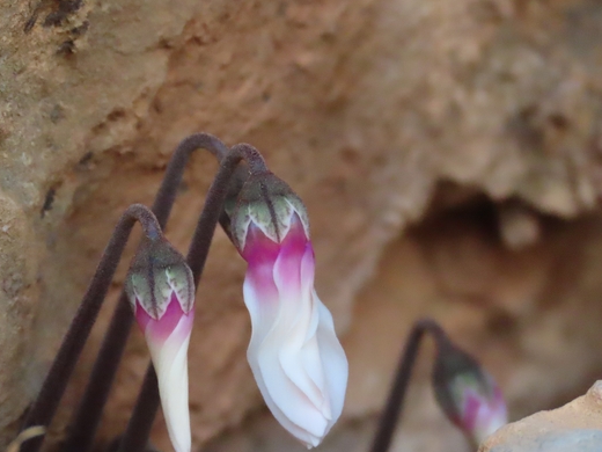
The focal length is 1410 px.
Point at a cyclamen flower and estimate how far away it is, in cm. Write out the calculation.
Location: (287, 312)
Endpoints: (259, 175), (315, 444)
Apparent size = √((315 - 259)² + (444 - 175)²) = 275 px
True size ≈ 2.1 cm
Distance from the camera = focal length × true size / apparent size = 1410 × 2.1 / 275 = 10.8 cm
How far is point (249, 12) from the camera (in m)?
0.134
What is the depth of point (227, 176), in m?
0.113
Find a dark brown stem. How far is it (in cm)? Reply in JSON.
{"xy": [195, 262], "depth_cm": 11.7}
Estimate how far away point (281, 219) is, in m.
0.109
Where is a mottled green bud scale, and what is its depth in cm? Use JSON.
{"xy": [160, 278], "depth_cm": 10.8}
